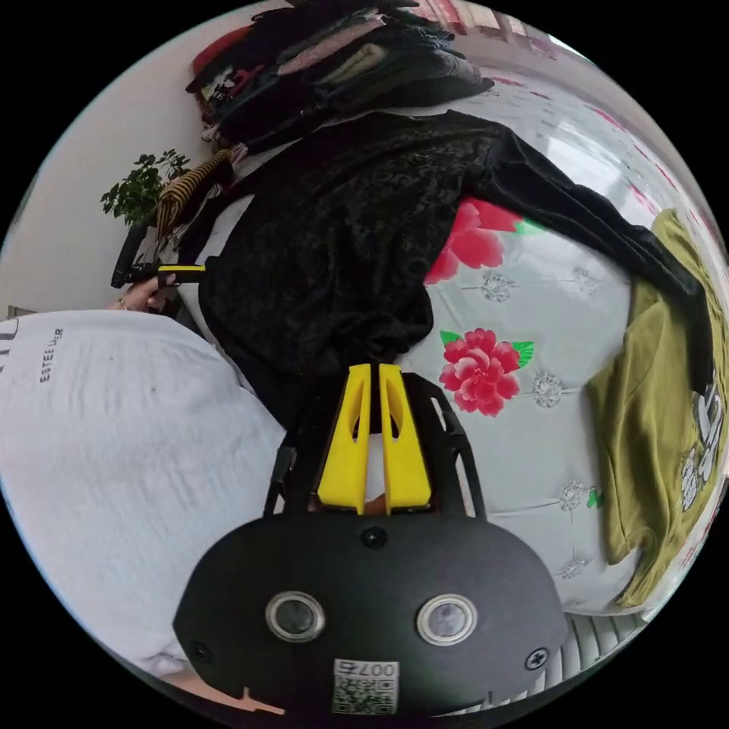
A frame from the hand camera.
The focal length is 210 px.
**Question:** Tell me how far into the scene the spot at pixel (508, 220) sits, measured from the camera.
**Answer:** 7.7 inches

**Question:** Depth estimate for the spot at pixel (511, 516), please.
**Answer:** 6.4 inches

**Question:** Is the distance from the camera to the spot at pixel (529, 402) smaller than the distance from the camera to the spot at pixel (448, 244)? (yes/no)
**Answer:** yes

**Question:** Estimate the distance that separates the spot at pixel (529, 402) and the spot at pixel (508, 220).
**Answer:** 8.8 inches

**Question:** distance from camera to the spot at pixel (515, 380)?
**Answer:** 7.2 inches

